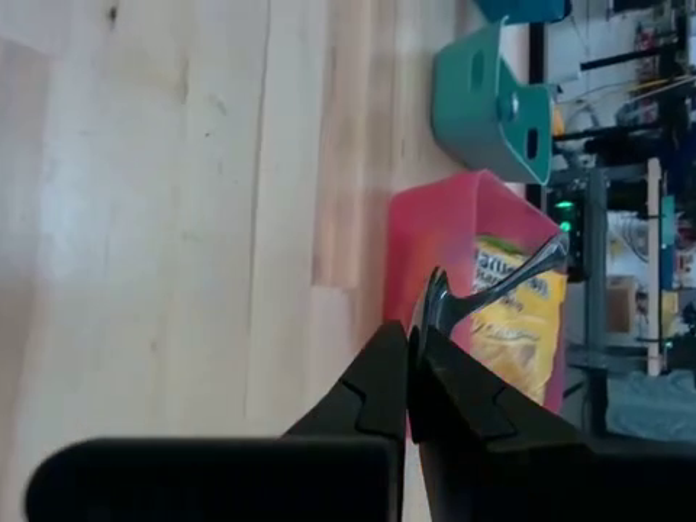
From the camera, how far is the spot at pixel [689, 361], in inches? 110.3 in.
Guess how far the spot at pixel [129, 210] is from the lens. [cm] 18.5 cm.
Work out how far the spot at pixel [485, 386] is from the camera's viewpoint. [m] 0.073 m.
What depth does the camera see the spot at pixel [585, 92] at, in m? 3.124 m.
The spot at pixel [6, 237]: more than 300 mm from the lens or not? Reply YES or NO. NO.
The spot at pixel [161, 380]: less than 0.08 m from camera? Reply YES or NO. NO.
